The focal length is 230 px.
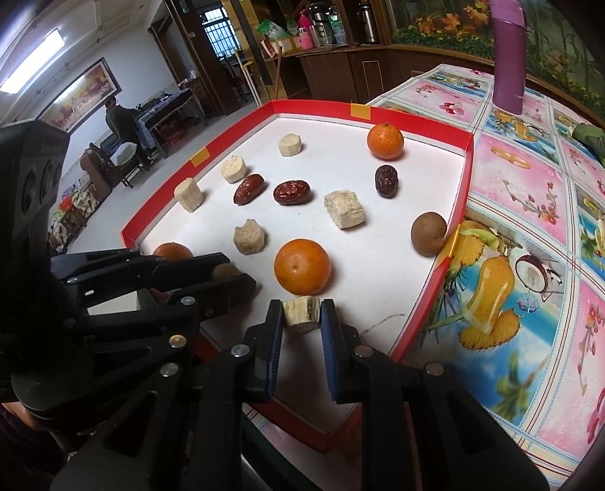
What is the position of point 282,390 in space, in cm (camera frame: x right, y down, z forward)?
(-1.1, 7.8, 10.9)

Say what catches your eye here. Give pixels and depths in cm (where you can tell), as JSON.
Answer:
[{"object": "beige chunk", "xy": [301, 312], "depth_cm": 10.9}, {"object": "large orange", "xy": [303, 266], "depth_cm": 12.2}, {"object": "patterned tablecloth", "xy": [531, 189]}]

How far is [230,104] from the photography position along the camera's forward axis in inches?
120.10

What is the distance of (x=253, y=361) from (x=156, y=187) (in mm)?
2816

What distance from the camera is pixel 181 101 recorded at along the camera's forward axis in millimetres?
2613

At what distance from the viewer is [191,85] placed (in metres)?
2.870

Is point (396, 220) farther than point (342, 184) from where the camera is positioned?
No

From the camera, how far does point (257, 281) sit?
15.1 cm

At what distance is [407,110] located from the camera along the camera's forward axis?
10.11 inches

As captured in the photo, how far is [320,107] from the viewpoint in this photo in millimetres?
252

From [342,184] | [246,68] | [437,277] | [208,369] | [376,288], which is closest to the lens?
[208,369]

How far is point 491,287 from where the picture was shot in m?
0.111

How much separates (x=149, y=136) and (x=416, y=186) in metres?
3.491

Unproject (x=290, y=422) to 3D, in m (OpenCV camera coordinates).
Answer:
(-0.005, 0.083, 0.086)

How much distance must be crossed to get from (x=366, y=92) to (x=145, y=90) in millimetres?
4430

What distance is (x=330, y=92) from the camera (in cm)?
133.9

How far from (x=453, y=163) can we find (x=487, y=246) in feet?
0.291

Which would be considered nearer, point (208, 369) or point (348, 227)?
point (208, 369)
